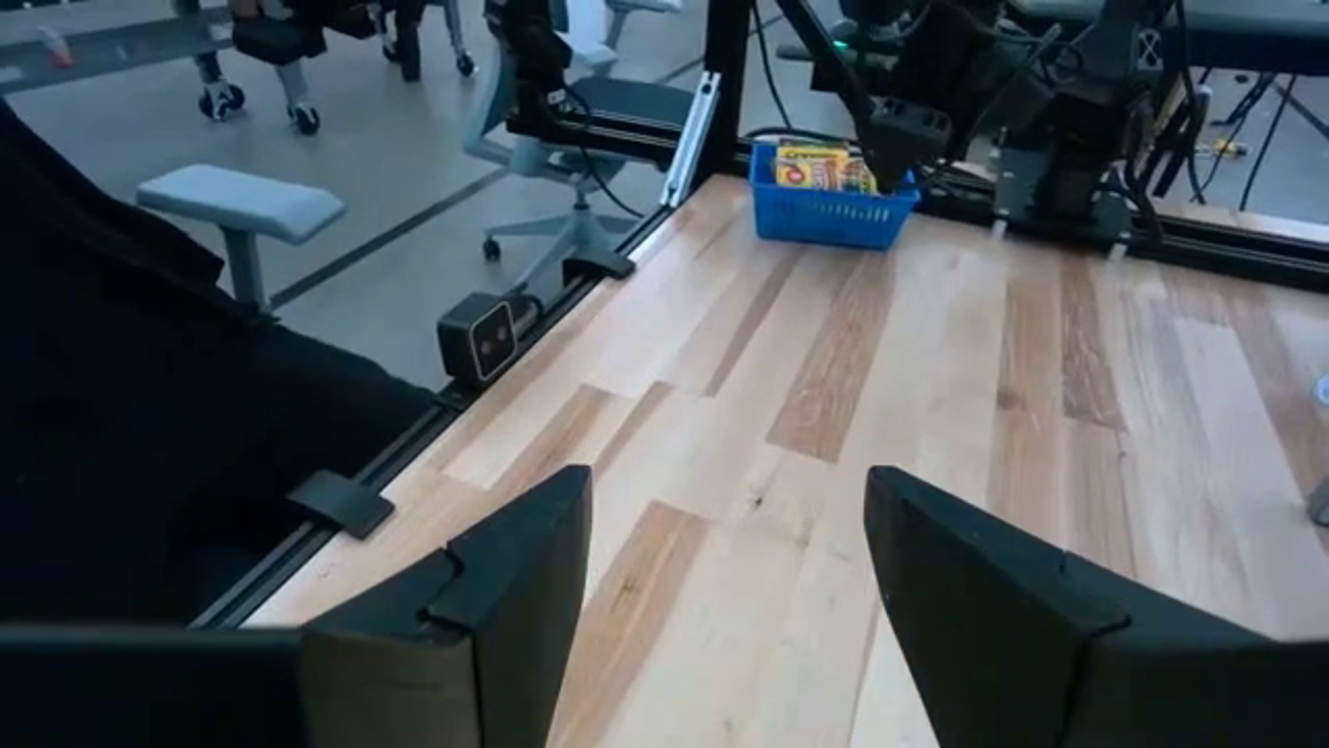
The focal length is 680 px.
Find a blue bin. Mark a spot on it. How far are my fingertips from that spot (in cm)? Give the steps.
Where the fingertips would meet: pixel (731, 492), depth: about 10.9 cm
Blue bin: pixel (815, 217), depth: about 61.8 cm
Ahead = object depth - fingertip depth = 61.8 - 10.9 = 50.9 cm
Right of the fingertips: about 12.6 cm
Down from the fingertips: about -16.5 cm
Distance = sqrt(ahead^2 + right^2 + down^2) = sqrt(50.9^2 + 12.6^2 + (-16.5)^2) = 55.0 cm
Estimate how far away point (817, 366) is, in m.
0.492
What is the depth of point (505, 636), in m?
0.067
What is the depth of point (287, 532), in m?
0.434
